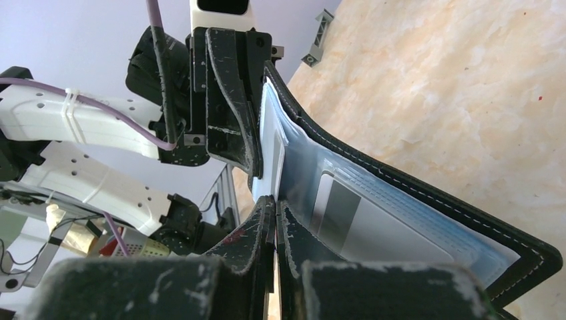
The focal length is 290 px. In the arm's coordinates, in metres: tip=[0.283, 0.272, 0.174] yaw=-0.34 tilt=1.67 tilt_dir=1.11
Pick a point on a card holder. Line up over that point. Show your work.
Card holder: at (527, 259)
Where the gripper would land: (446, 290)
Error right in the picture ≈ 0.074 m
Error up in the picture ≈ -0.051 m, ignoring height (the point only appears above the landing spot because of the viewpoint)
Picture right, in the arm's axes = (cos(yaw), sin(yaw)) = (cos(-0.34), sin(-0.34)) = (0.943, -0.333)
Picture up, in the arm's axes = (-sin(yaw), cos(yaw)) = (0.333, 0.943)
Move = error right × picture right + error up × picture up = 0.074 × (0.943, -0.333) + (-0.051) × (0.333, 0.943) = (0.053, -0.073) m
Goal = tip + move = (0.283, 0.272) + (0.053, -0.073) = (0.336, 0.199) m
Distance to move = √(0.053² + (-0.073)²) = 0.090 m
Already lined up (within 0.02 m)? 0.090 ≥ 0.02, so no
